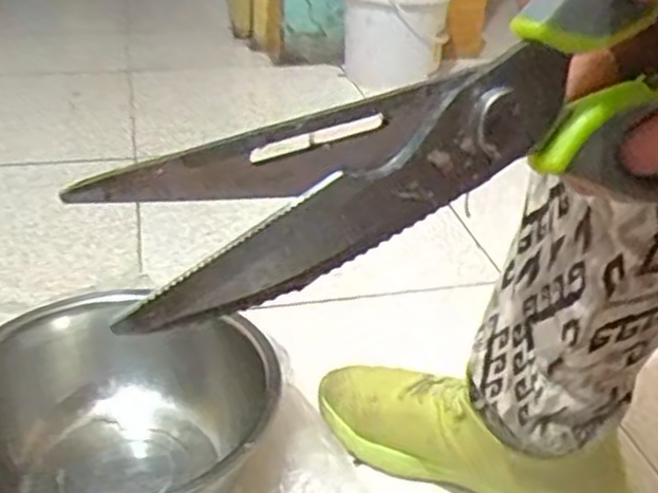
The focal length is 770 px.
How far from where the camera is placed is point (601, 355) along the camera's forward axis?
467 mm

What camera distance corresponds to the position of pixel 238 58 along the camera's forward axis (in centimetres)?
144.3

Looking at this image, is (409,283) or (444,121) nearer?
(444,121)

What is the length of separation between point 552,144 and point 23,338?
20.90 inches

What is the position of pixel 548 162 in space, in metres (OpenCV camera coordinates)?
(0.053, -0.020, 0.186)

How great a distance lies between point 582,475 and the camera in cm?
53.1

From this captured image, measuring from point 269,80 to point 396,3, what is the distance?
285mm

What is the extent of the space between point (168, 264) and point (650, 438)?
537mm

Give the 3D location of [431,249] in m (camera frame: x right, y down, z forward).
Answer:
(0.122, 0.004, 0.917)

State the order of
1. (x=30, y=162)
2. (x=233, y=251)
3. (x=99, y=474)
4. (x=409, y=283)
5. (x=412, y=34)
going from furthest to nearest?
1. (x=412, y=34)
2. (x=30, y=162)
3. (x=409, y=283)
4. (x=99, y=474)
5. (x=233, y=251)

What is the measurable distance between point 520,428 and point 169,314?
395 mm

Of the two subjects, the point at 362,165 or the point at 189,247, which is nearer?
the point at 362,165

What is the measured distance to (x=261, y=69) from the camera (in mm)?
1446

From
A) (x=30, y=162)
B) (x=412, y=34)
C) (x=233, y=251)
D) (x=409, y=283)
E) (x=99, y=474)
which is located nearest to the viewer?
(x=233, y=251)

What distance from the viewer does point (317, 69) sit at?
1.517 meters

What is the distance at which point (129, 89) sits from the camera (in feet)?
4.366

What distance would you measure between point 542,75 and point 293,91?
1375 millimetres

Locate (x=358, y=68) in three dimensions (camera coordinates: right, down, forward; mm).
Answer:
(55, -330, 1433)

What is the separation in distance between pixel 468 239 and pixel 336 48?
0.726 metres

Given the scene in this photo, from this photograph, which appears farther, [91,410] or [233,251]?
[91,410]

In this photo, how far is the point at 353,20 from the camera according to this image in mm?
1369

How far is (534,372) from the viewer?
49.3 cm

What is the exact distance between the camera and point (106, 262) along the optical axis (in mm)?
872
